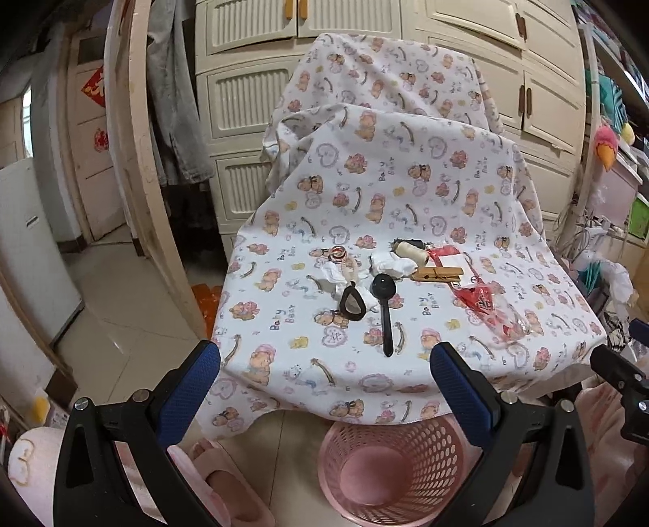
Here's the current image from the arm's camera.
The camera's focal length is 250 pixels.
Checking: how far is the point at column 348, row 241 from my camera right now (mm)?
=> 386
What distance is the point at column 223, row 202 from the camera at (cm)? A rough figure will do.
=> 66
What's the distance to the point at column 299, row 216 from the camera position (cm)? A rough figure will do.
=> 37
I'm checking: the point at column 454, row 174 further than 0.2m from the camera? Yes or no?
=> yes
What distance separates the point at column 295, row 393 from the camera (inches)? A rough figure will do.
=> 8
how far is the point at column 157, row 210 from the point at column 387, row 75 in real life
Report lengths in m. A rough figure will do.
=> 0.56
